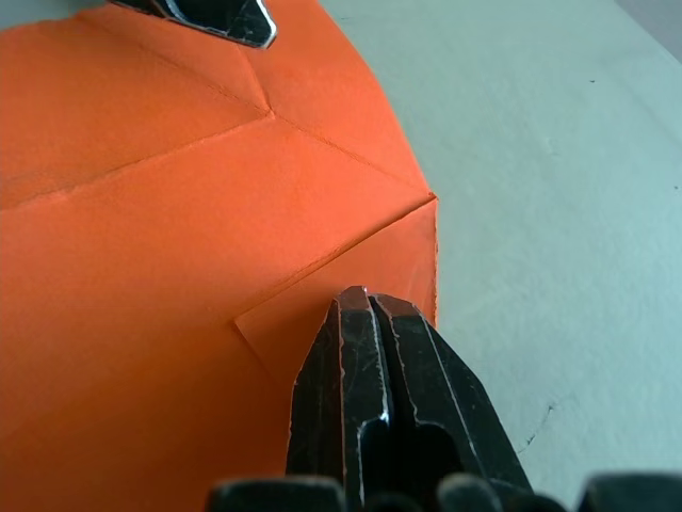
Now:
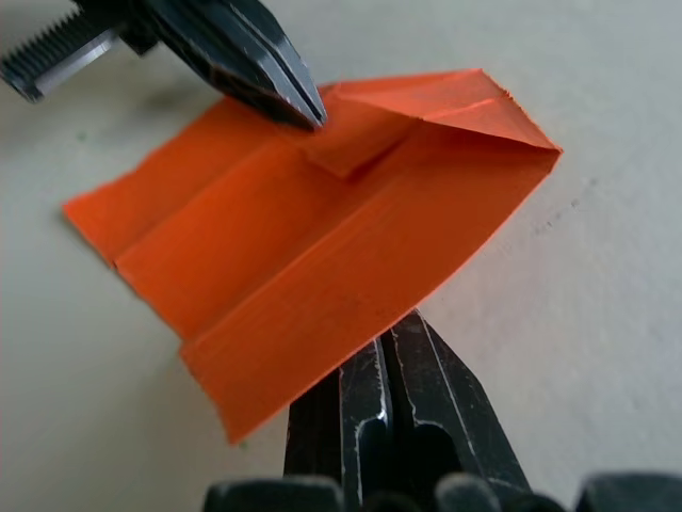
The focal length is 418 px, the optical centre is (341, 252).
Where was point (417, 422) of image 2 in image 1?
on the gripper
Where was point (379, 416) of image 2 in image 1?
on the gripper
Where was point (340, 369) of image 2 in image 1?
on the gripper
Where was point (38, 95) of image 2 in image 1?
out of view
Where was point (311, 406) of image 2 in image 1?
on the gripper
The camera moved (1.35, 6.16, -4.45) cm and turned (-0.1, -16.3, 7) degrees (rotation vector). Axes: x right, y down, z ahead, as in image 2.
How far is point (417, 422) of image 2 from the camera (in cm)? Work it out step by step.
Same point in image 1: it moves with the camera, so can't triangulate
Depth ≈ 5.8 cm
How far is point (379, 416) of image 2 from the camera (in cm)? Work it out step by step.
Same point in image 1: it moves with the camera, so can't triangulate
Depth ≈ 5.9 cm
